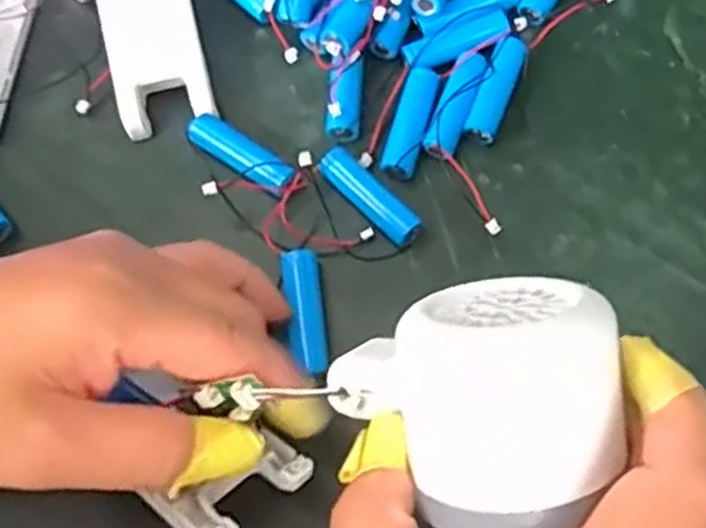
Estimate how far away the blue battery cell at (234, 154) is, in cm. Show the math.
Edge pixels: (190, 121), (287, 185)
Physical span ≈ 4.9 cm
Apparent span = √((287 − 190)² + (185 − 121)²) = 116 px
Focal length ≈ 810 px
Distance = focal length × physical span / apparent span = 810 × 4.9 / 116 = 34.2 cm
